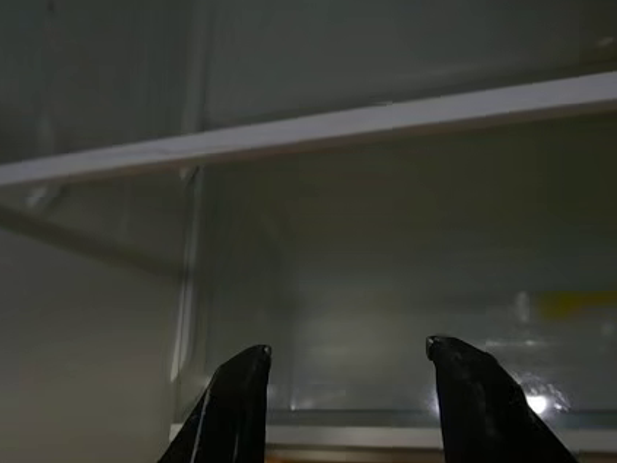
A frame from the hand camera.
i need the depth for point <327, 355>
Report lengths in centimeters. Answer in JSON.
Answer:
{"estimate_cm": 44.0}
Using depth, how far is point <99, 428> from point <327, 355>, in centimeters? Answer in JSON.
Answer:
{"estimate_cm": 16.7}
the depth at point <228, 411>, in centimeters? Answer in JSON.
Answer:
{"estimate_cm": 8.4}
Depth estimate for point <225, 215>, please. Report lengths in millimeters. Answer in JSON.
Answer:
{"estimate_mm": 507}
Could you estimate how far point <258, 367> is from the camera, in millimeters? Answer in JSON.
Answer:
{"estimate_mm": 98}
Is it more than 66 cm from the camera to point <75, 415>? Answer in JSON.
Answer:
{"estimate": false}
